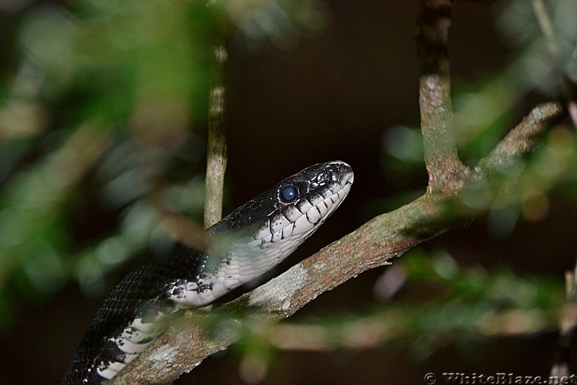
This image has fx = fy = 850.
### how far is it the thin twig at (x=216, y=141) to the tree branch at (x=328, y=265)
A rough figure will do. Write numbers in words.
five centimetres

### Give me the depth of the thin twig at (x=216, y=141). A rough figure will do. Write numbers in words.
twenty-six centimetres

